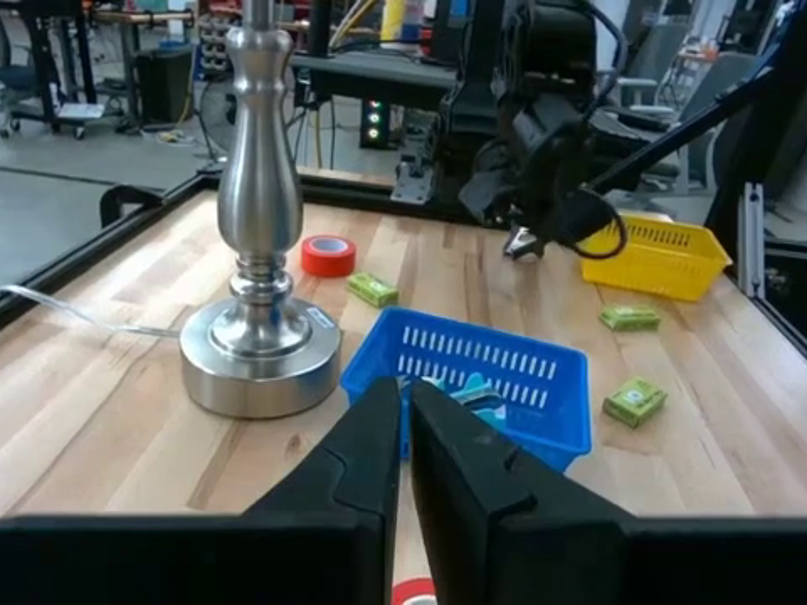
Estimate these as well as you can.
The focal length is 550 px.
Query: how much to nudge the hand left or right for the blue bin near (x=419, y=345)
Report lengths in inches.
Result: right 1.6 inches
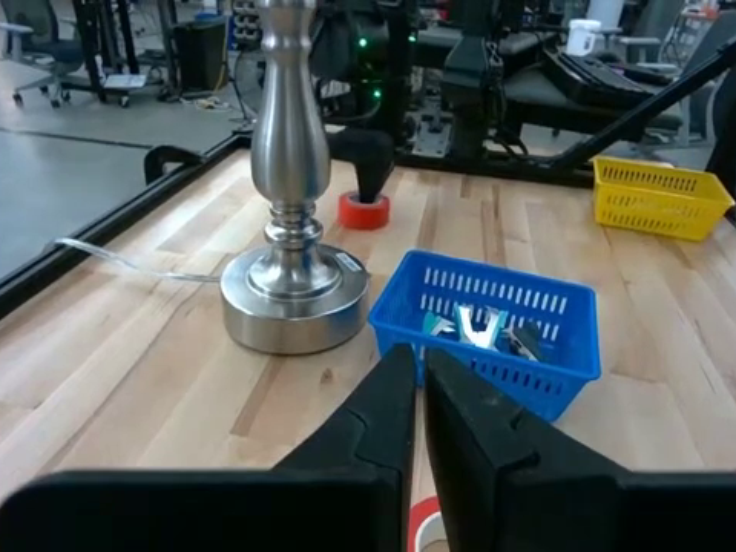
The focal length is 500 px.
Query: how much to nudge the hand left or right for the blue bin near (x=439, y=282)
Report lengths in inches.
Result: right 1.8 inches
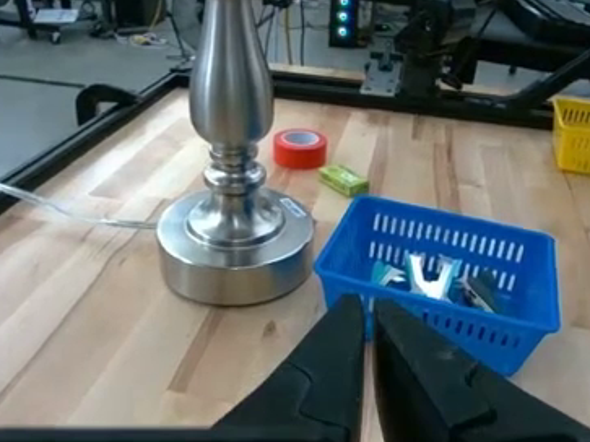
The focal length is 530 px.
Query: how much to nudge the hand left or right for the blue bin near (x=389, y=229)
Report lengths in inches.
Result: right 1.8 inches
